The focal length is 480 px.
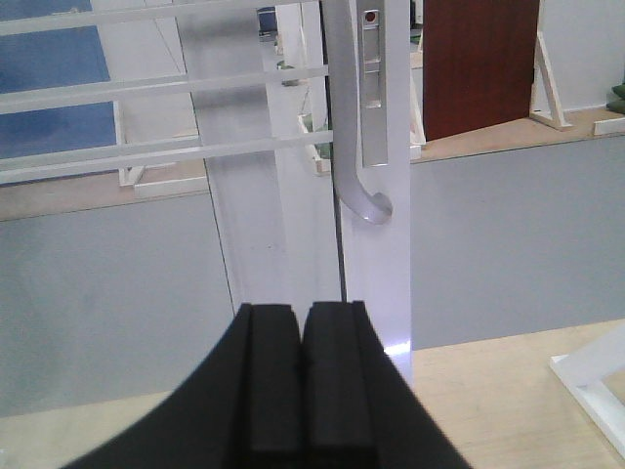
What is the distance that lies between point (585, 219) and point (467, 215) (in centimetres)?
45.2

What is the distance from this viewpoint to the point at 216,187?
19.78 inches

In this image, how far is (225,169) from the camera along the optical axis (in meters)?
0.496

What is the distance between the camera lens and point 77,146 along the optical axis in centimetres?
51.7

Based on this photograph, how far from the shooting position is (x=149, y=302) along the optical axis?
1.951ft

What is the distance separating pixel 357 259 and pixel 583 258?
4.974 feet

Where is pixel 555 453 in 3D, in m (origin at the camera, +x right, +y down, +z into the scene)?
(0.548, 0.514, 1.033)

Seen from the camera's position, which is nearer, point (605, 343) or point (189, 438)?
point (189, 438)

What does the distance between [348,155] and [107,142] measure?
26.4 cm

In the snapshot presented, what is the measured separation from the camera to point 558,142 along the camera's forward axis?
108.17 inches

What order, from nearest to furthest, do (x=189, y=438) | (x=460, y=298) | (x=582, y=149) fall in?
1. (x=189, y=438)
2. (x=460, y=298)
3. (x=582, y=149)

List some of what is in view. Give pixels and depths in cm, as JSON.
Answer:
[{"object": "handle", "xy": [360, 191], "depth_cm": 46.7}]

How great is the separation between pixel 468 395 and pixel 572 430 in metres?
0.230

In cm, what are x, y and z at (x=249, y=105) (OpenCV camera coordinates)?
(-4.9, -10.7, 47.6)

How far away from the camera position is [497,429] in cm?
110.4

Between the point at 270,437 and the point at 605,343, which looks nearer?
the point at 270,437

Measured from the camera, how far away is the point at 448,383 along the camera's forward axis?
124.5 centimetres

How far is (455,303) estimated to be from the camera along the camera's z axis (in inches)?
61.08
